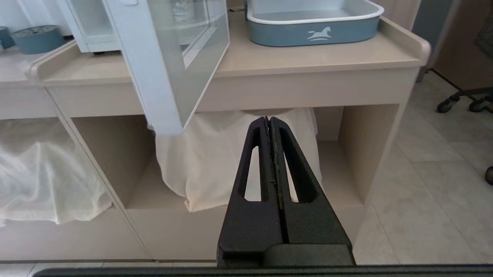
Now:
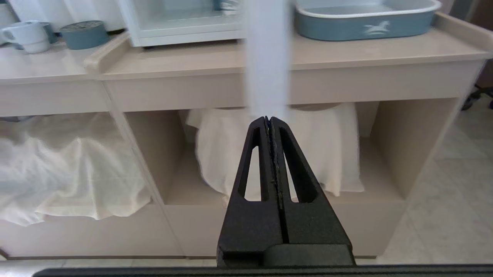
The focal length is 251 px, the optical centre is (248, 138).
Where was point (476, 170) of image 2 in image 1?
[449, 173]
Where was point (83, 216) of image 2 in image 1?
[44, 220]
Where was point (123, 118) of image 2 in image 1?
[72, 124]
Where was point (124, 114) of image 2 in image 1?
[72, 119]
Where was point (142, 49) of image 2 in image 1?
[92, 54]
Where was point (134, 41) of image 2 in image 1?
[81, 47]
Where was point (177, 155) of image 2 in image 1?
[143, 159]
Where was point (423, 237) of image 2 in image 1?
[393, 240]
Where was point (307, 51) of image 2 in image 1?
[249, 57]
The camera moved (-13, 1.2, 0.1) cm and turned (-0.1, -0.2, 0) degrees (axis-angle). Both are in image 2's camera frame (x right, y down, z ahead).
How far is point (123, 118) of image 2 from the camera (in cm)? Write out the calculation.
In image 1: (72, 124)
Lens distortion: small
Corrected for the turn = (72, 124) rotated by (0.1, 0.2, 0) degrees = (73, 124)
Disparity in x = 73 − 123 = -50 px
Pixels from centre = 73 − 248 = -175 px
Depth = (focal length × move right − pixels from centre × move ahead) / disparity = (251 × (-13) − (-175) × 0.1) / (-50) = (-3263 − (-17.5)) / (-50) = -3245.5 / (-50) = 64.9 cm
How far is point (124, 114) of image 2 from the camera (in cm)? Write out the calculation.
In image 1: (72, 119)
Lens distortion: small
Corrected for the turn = (72, 119) rotated by (0.1, 0.2, 0) degrees = (73, 119)
Disparity in x = 73 − 124 = -51 px
Pixels from centre = 73 − 248 = -175 px
Depth = (focal length × move right − pixels from centre × move ahead) / disparity = (251 × (-13) − (-175) × 0.1) / (-51) = (-3263 − (-17.5)) / (-51) = -3245.5 / (-51) = 63.6 cm
